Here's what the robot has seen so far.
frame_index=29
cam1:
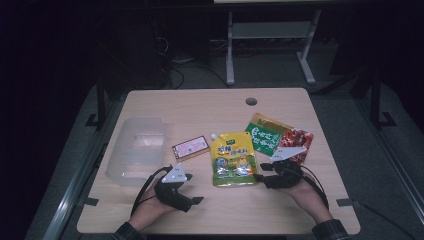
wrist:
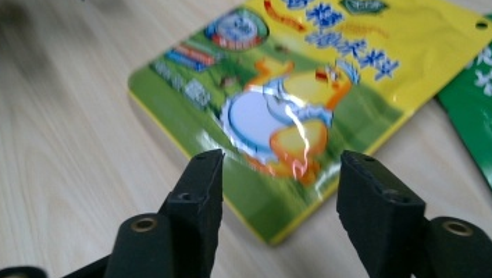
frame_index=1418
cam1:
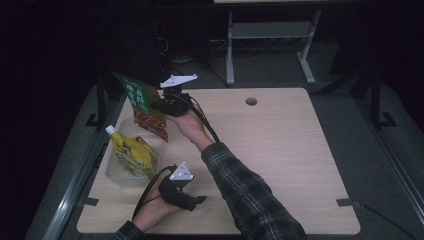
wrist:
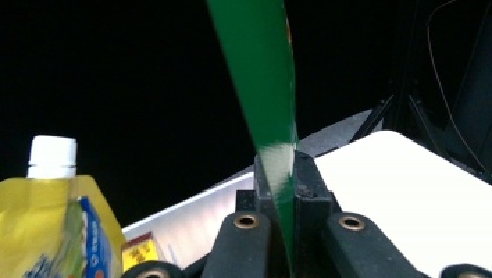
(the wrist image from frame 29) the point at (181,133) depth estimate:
0.163 metres.
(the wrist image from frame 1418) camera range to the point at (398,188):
0.371 metres.
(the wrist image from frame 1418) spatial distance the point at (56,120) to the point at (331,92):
0.847 metres.
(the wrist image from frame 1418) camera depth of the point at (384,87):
1.202 metres.
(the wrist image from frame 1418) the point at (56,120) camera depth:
0.687 metres.
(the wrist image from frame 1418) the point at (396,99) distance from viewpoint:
1.142 metres.
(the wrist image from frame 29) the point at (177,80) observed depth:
0.178 metres.
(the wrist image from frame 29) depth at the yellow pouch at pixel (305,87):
0.167 metres.
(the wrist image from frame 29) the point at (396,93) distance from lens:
0.167 metres.
